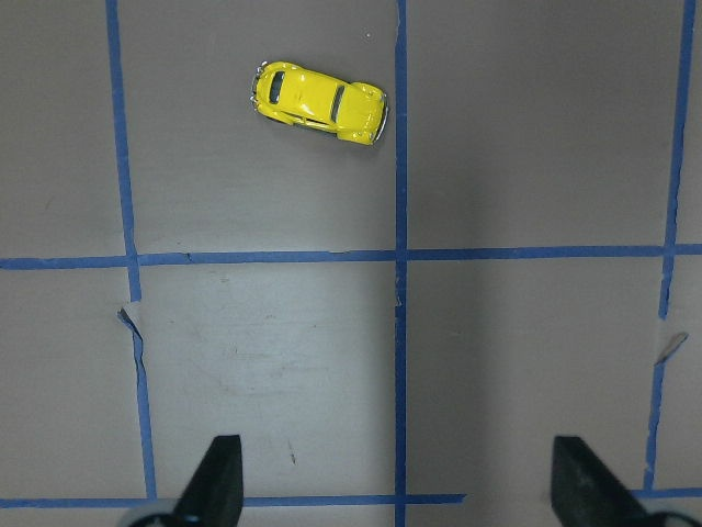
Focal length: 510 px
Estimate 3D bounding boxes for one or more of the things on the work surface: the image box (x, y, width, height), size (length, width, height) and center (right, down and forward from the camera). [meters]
- yellow toy car: [250, 61, 138, 84], [0.111, 0.046, 0.035], [-0.026, -0.132, 0.419] m

